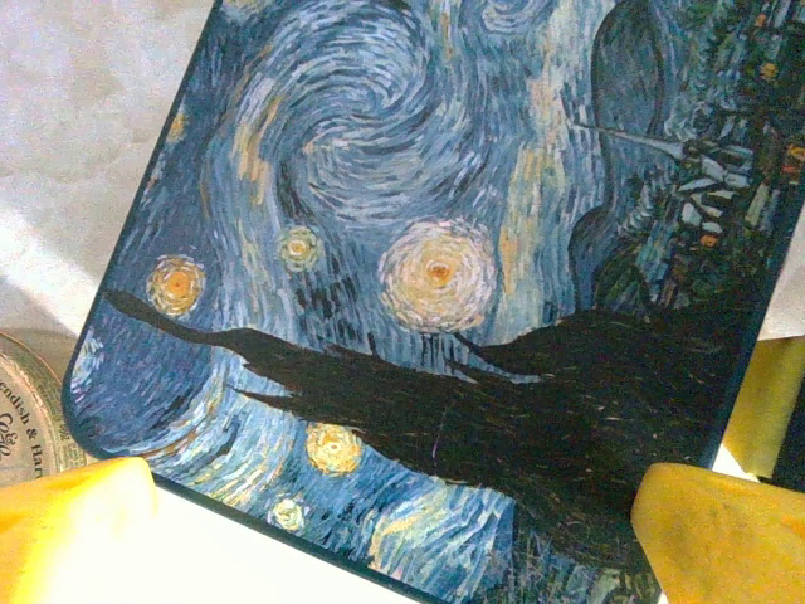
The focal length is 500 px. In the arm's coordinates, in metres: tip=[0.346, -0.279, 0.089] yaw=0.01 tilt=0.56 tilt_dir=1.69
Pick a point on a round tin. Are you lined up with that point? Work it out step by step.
Round tin: at (38, 446)
Going straight down, the gripper lands at: (400, 479)
Offset right in the picture ~ -0.108 m
Offset up in the picture ~ -0.003 m
Picture right, in the arm's axes = (cos(yaw), sin(yaw)) = (cos(0.01), sin(0.01)) = (1.000, 0.010)
Picture up, in the arm's axes = (-sin(yaw), cos(yaw)) = (-0.010, 1.000)
Move = offset right * picture right + offset up * picture up = -0.108 * (1.000, 0.010) + (-0.003) * (-0.010, 1.000) = (-0.108, -0.004) m
Goal = tip + move = (0.346, -0.279) + (-0.108, -0.004) = (0.238, -0.283) m
Length of the move = sqrt((-0.108)**2 + (-0.004)**2) = 0.108 m
Lined up (within 0.02 m)? 0.108 >= 0.02, so no
